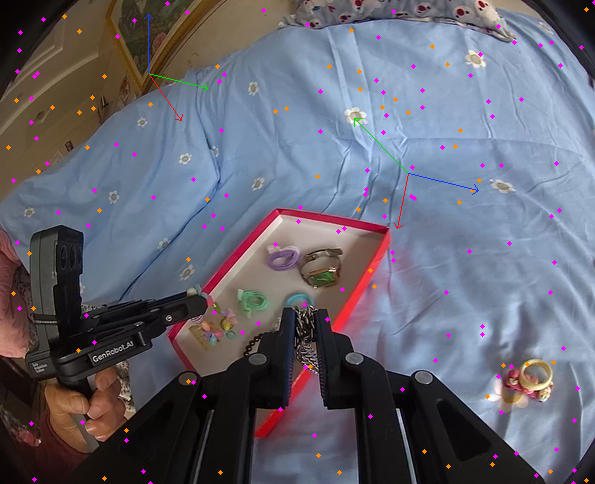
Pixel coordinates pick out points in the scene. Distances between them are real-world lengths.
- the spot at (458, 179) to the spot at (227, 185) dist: 26 in
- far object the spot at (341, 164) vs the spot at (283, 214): the spot at (341, 164)
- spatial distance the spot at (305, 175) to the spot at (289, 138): 5 in
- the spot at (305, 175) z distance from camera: 21 in
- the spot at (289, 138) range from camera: 21 in
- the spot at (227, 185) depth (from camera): 28 in
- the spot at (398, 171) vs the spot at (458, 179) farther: the spot at (398, 171)
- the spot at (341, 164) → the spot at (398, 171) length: 5 in
